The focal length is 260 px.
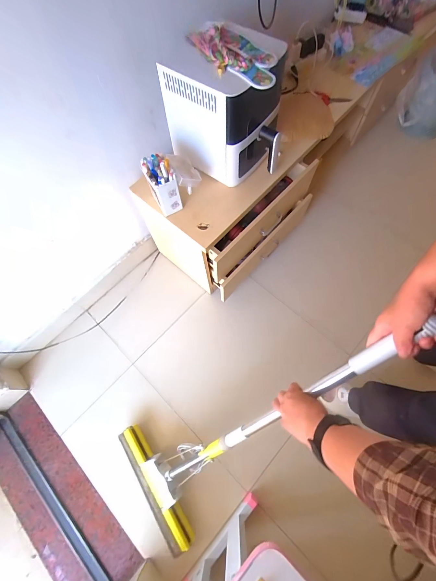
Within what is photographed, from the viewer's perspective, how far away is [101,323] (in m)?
1.111

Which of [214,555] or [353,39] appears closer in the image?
[214,555]

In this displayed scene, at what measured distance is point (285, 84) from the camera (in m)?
0.964

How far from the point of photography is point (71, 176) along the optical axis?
0.849 metres

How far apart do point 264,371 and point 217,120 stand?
95.1 cm

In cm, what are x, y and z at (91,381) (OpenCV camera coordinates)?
(-50.0, 36.1, 103.2)

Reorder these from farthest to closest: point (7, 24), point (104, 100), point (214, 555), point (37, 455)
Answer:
point (37, 455)
point (214, 555)
point (104, 100)
point (7, 24)

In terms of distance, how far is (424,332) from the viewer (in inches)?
13.67

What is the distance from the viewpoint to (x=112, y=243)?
106.5cm

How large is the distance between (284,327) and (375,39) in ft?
4.150

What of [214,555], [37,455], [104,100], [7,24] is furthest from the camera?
[37,455]

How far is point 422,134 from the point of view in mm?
1425

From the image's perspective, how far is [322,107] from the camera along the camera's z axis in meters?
0.922

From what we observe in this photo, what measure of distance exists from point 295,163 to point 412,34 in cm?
89.2

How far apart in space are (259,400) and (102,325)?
0.738 meters

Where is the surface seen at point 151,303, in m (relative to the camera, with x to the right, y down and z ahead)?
(-0.286, 0.057, 1.128)

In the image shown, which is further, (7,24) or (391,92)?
(391,92)

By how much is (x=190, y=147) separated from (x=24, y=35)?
0.430m

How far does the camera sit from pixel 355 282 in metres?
1.445

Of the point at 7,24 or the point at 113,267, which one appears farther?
the point at 113,267

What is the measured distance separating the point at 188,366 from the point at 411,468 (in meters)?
0.937

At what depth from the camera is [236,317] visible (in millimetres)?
1180

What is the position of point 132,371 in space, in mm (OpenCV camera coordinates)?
(-339, 323, 1033)
